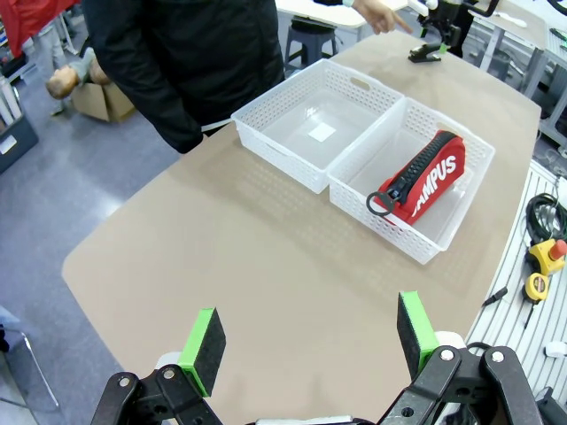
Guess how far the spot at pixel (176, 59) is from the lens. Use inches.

I'd estimate 23.7 inches.

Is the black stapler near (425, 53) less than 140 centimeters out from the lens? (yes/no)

yes

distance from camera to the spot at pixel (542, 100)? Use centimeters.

Close to 176.5 centimeters.

